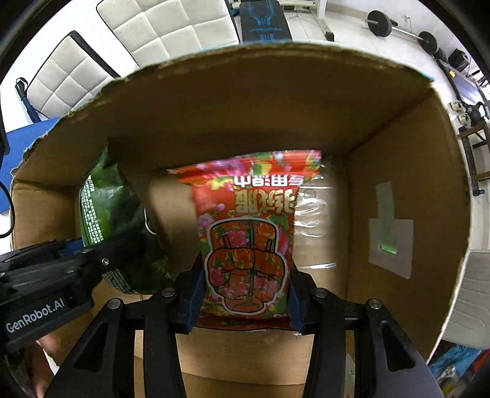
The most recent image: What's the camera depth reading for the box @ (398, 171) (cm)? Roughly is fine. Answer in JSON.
{"answer_cm": 8}
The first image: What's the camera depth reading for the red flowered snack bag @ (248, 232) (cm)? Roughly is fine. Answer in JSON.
{"answer_cm": 9}
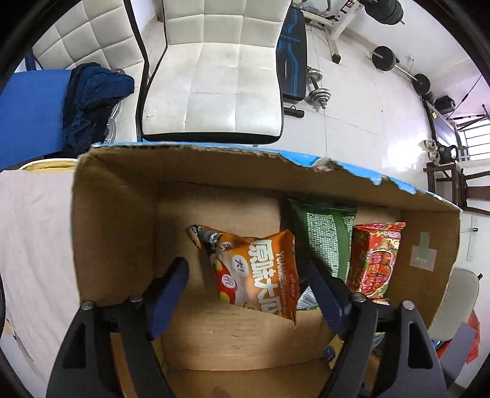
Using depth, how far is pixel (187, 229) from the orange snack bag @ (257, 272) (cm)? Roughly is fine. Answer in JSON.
{"answer_cm": 8}
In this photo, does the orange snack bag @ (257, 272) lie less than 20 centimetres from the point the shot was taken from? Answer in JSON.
{"answer": true}
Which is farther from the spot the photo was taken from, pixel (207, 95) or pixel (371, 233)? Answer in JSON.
{"answer": "pixel (207, 95)"}
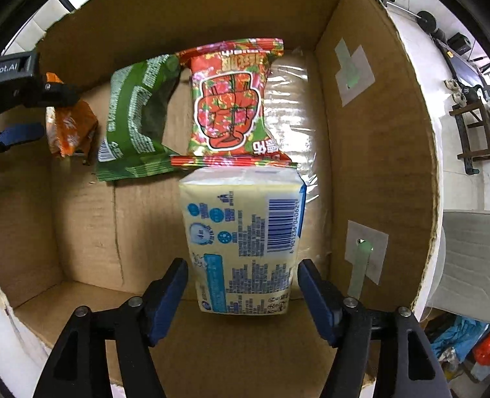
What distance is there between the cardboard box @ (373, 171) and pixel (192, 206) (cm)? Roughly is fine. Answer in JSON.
{"answer_cm": 11}
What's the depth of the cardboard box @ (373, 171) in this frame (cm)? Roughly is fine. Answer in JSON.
{"answer_cm": 10}
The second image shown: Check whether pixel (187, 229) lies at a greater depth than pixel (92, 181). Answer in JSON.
{"answer": true}
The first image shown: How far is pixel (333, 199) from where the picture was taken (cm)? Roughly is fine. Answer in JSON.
{"answer_cm": 14}
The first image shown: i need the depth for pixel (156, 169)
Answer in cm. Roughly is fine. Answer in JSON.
{"answer_cm": 15}
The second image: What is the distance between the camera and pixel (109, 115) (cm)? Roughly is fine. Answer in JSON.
{"answer_cm": 39}
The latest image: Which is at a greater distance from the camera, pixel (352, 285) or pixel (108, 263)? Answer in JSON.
{"answer": "pixel (108, 263)"}
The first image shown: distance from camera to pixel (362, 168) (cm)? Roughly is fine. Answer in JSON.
{"answer_cm": 12}
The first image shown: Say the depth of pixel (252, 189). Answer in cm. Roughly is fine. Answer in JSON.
{"answer_cm": 9}
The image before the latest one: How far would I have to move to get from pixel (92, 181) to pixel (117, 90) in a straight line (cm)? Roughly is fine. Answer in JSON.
{"answer_cm": 56}
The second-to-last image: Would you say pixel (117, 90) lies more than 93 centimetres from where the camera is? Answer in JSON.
{"answer": false}
